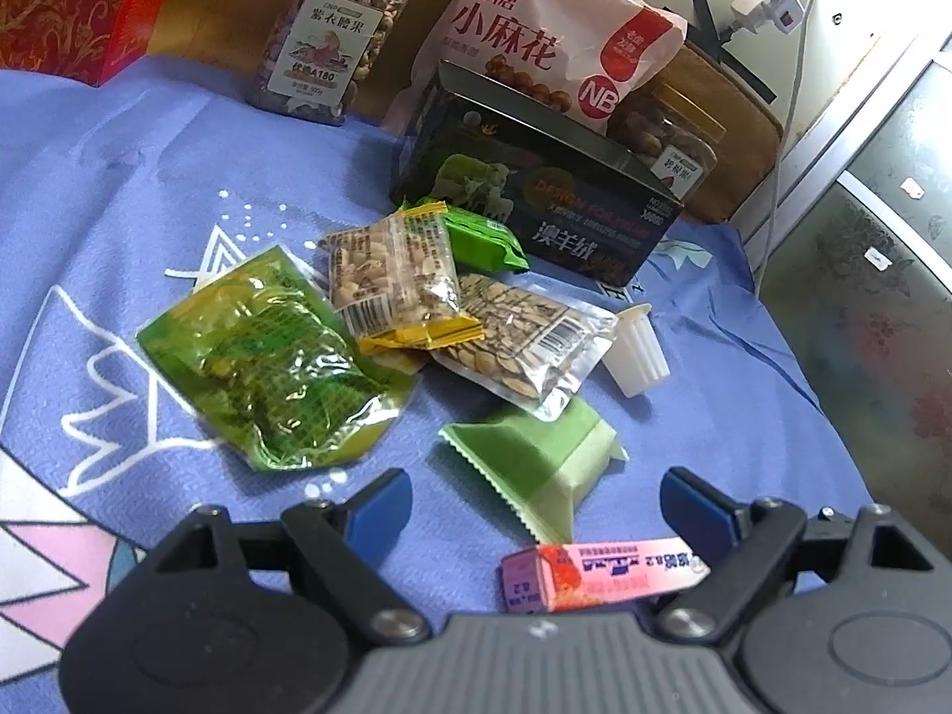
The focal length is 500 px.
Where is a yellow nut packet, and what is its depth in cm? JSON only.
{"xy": [398, 284], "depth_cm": 20.0}
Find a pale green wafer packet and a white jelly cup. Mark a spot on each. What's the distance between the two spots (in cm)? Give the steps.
Pale green wafer packet: at (537, 456), depth ≈ 18.4 cm
White jelly cup: at (637, 350), depth ≈ 28.2 cm
Offset across the image ≈ 7.0 cm
Depth offset = 28.2 - 18.4 = 9.8 cm
Total distance = √(offset across the image² + depth offset²) = √(7.0² + 9.8²) = 12.0 cm
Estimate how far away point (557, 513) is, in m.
0.185
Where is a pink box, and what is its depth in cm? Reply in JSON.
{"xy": [597, 575], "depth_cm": 15.3}
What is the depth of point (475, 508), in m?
0.178
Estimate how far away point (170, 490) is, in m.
0.111
